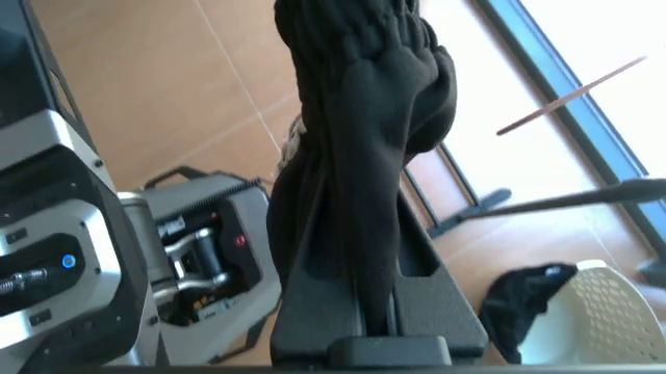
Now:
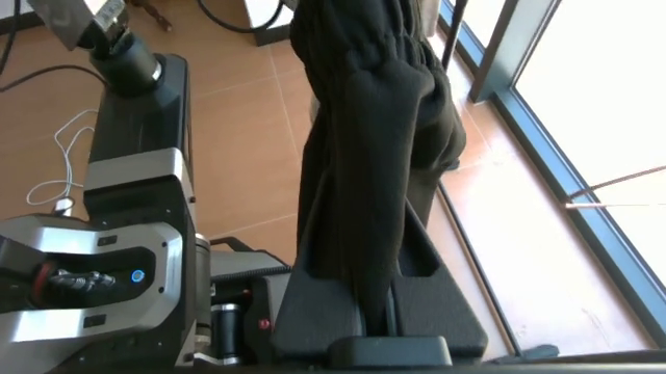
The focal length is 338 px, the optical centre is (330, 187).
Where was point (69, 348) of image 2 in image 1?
[29, 347]
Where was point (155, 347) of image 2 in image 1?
[114, 323]
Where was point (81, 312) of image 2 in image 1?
[23, 313]
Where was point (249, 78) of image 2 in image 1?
out of view
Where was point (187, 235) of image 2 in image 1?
[105, 205]
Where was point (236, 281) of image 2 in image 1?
[200, 208]
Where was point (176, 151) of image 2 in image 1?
[51, 113]
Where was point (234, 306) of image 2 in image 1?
[208, 231]
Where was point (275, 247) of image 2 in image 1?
[230, 165]
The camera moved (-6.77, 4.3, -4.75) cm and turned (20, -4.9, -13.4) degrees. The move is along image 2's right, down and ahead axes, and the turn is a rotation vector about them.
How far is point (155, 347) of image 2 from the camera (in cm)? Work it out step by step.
In image 1: (114, 323)
Lens distortion: small
Without the rotation = (114, 323) rotated by (-20, 4.9, 13.4) degrees = (72, 409)
Parallax in x = 72 - 155 = -83 px
Pixels from centre = 72 - 330 = -258 px
Depth = (focal length × move right - pixels from centre × move ahead) / parallax = (338 × (-6.77) - (-258) × (-4.75)) / (-83) = (-2288.26 - 1225.5) / (-83) = -3513.76 / (-83) = 42.3 cm
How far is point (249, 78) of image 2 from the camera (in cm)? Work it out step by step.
In image 1: out of view, so can't triangulate
Depth by eye ≈ 186.7 cm
